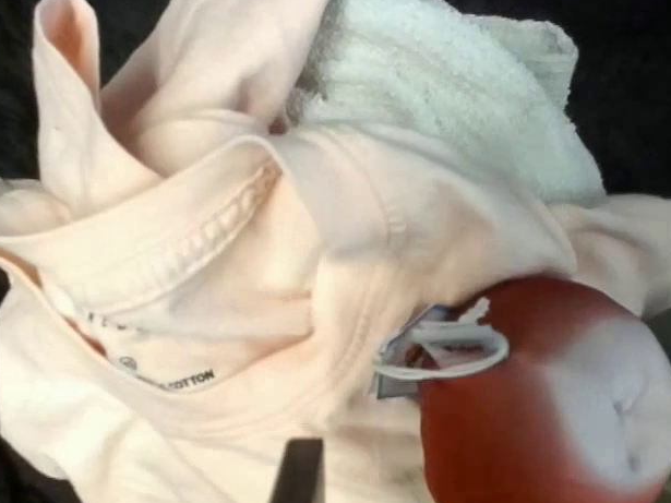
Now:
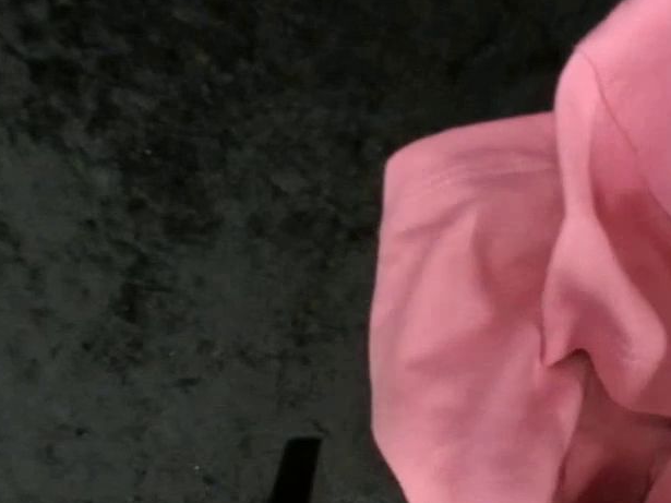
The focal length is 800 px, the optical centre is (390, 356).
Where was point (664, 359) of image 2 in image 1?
out of view
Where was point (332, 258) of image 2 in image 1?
out of view
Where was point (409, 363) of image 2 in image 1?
out of view
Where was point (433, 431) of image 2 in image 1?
out of view
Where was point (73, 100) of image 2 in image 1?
out of view
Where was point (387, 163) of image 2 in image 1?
out of view
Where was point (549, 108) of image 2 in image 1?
out of view
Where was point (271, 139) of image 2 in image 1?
out of view
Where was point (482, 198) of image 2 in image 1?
out of view
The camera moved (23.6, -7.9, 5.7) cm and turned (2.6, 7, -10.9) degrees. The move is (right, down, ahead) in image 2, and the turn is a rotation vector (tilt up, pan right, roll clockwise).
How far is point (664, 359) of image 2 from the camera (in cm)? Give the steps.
Match in image 1: out of view, so can't triangulate
Depth ≈ 19.8 cm
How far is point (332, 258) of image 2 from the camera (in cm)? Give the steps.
Match in image 1: out of view, so can't triangulate
Depth ≈ 22.8 cm
